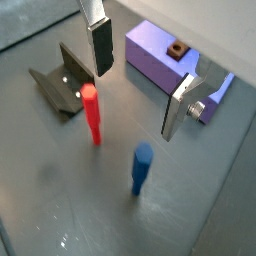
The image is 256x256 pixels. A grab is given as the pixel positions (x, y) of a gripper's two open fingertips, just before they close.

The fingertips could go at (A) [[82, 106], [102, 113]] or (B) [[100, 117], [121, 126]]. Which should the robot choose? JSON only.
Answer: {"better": "A", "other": "misses"}

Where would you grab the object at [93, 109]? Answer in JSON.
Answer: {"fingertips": [[77, 114], [105, 106]]}

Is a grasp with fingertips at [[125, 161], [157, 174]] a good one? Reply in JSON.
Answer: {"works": true}

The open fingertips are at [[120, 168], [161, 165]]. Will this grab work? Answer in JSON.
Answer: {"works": true}

